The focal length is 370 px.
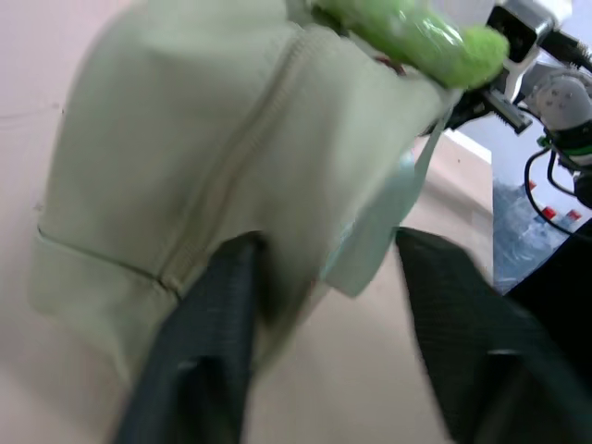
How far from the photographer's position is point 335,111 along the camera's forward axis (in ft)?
0.31

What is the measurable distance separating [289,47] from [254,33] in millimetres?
11

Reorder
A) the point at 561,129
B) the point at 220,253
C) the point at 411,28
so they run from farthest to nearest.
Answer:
the point at 561,129 > the point at 411,28 > the point at 220,253

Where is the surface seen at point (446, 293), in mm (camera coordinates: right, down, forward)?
(29, 14, 70)

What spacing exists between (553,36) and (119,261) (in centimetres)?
32.4

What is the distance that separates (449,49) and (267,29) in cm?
6.3

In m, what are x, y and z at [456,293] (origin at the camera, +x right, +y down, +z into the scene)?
(0.030, 0.013, 0.068)

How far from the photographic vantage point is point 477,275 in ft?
0.24

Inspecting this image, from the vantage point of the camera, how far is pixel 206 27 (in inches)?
3.89

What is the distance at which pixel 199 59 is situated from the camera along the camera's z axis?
95 mm

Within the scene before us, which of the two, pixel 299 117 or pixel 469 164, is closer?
pixel 299 117

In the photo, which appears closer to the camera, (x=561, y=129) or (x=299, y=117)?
(x=299, y=117)

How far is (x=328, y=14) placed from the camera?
0.12 meters

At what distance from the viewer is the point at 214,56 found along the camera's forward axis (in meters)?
0.10

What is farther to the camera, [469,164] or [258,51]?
[469,164]

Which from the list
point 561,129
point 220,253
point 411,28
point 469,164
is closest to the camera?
point 220,253

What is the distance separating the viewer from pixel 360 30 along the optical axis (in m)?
0.12

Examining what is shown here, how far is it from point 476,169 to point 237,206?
1.987 feet

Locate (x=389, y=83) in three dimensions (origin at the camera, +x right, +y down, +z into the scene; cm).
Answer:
(2.7, -4.1, 10.7)

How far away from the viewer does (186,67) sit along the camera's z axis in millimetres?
95

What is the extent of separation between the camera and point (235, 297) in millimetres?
68

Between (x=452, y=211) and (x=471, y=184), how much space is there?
0.12 meters

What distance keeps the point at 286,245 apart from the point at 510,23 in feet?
0.91
